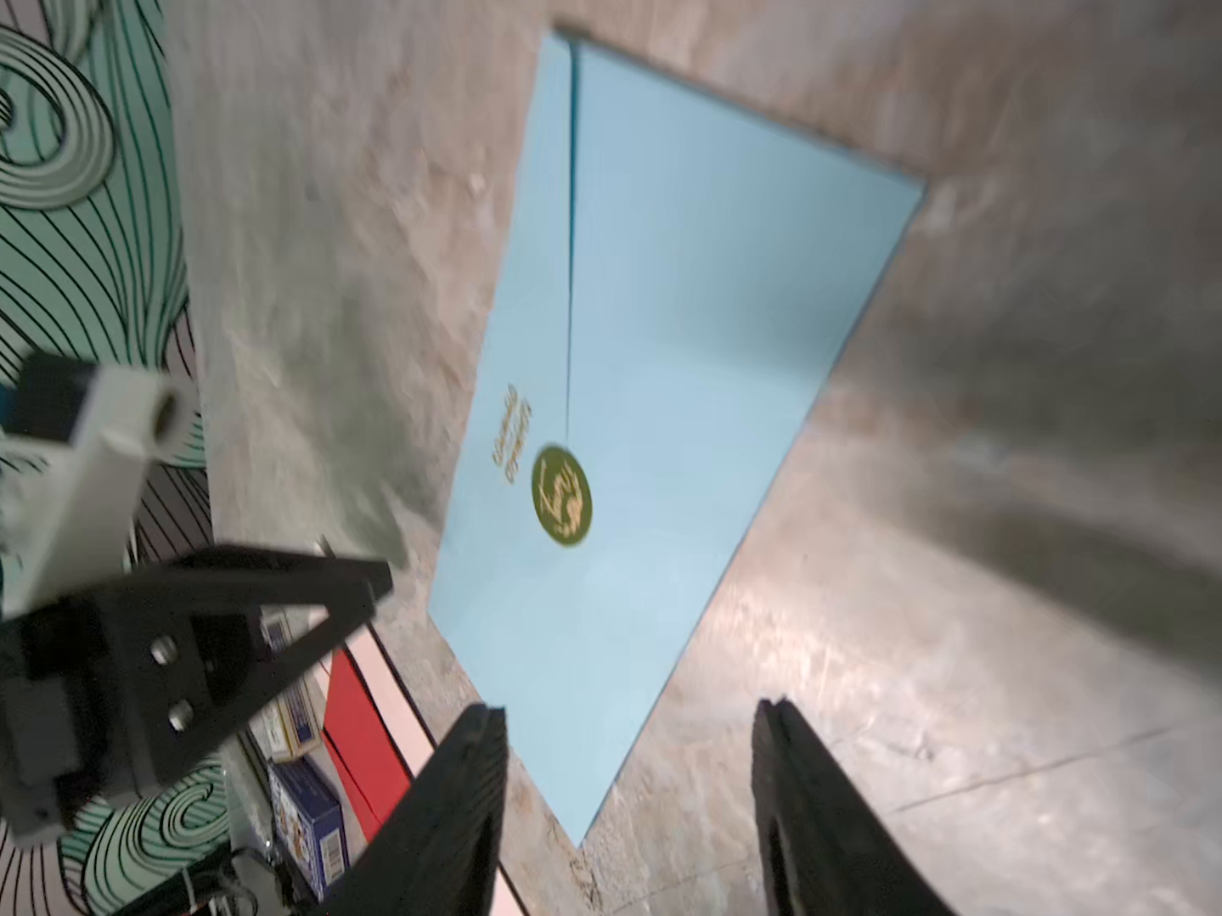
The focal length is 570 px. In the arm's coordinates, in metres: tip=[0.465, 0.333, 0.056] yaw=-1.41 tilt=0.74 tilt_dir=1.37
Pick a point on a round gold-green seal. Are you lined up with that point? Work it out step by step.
Round gold-green seal: at (560, 487)
Going straight down, the gripper lands at: (771, 595)
Gap right in the image ~ -0.077 m
Gap up in the image ~ 0.004 m
Image right, in the arm's axes = (cos(yaw), sin(yaw)) = (cos(-1.41), sin(-1.41)) = (0.160, -0.987)
Image up, in the arm's axes = (-sin(yaw), cos(yaw)) = (0.987, 0.160)
Move = gap right * image right + gap up * image up = -0.077 * (0.160, -0.987) + 0.004 * (0.987, 0.160) = (-0.008, 0.077) m
Goal = tip + move = (0.465, 0.333) + (-0.008, 0.077) = (0.457, 0.410) m
Distance to move = sqrt((-0.008)**2 + 0.077**2) = 0.077 m
Lined up (within 0.02 m)? 0.077 >= 0.02, so no
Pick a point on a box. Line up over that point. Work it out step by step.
Box: at (300, 791)
Going straight down, the gripper lands at: (771, 595)
Gap right in the image ~ -0.344 m
Gap up in the image ~ -0.272 m
Image right, in the arm's axes = (cos(yaw), sin(yaw)) = (cos(-1.41), sin(-1.41)) = (0.160, -0.987)
Image up, in the arm's axes = (-sin(yaw), cos(yaw)) = (0.987, 0.160)
Move = gap right * image right + gap up * image up = -0.344 * (0.160, -0.987) + (-0.272) * (0.987, 0.160) = (-0.324, 0.296) m
Goal = tip + move = (0.465, 0.333) + (-0.324, 0.296) = (0.141, 0.629) m
Distance to move = sqrt((-0.324)**2 + 0.296**2) = 0.439 m
Already lined up (within 0.02 m)? 0.439 >= 0.02, so no
